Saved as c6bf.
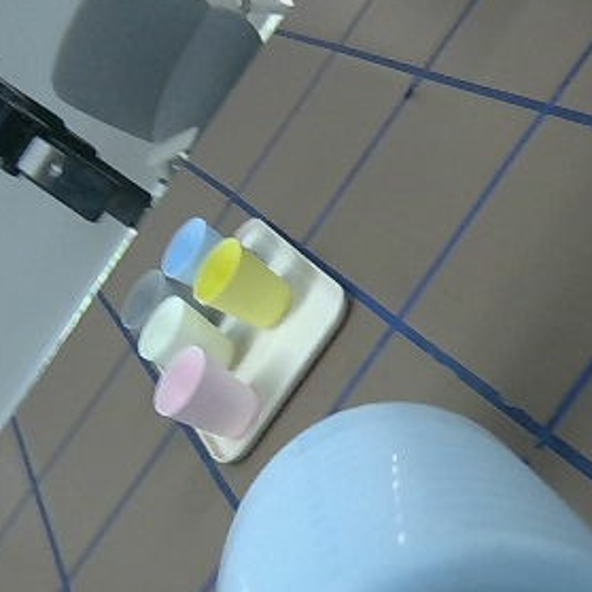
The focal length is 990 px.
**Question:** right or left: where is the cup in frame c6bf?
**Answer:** Left.

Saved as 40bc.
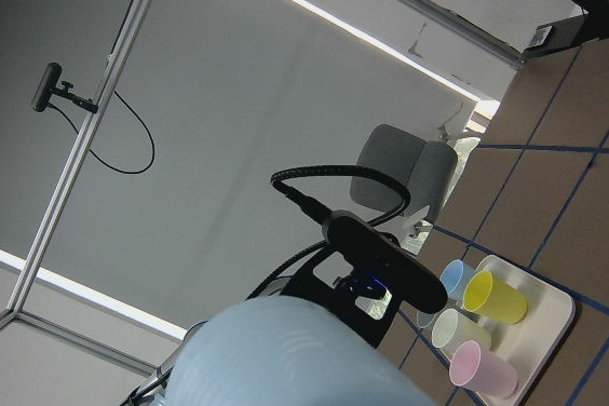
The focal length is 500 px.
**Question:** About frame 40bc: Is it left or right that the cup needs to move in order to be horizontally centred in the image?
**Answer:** Left.

